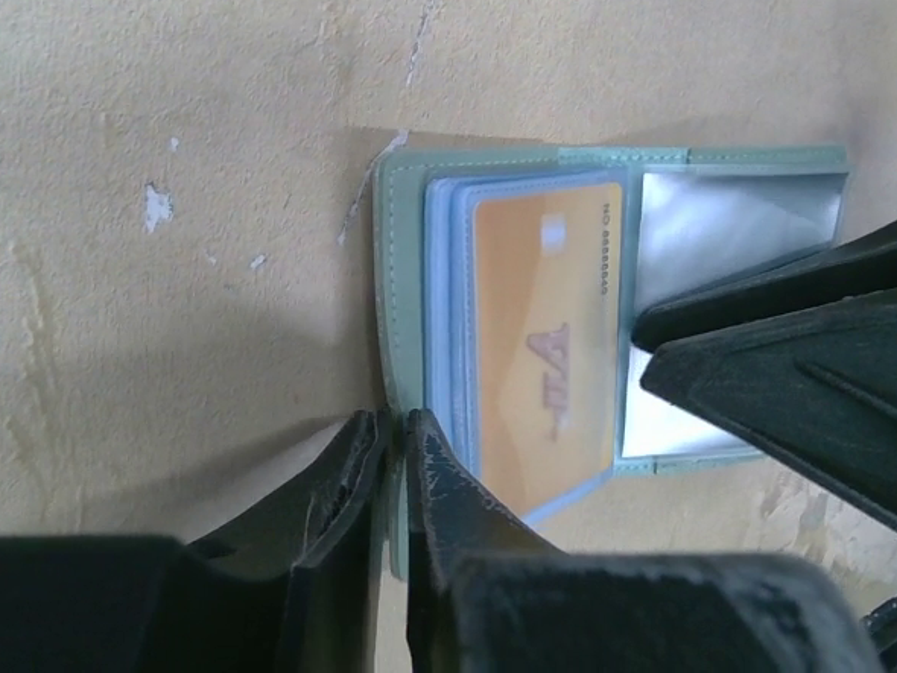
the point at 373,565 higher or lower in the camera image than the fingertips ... lower
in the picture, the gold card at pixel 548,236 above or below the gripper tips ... above
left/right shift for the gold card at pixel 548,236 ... right 0.038 m
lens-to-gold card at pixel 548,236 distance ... 0.167 m
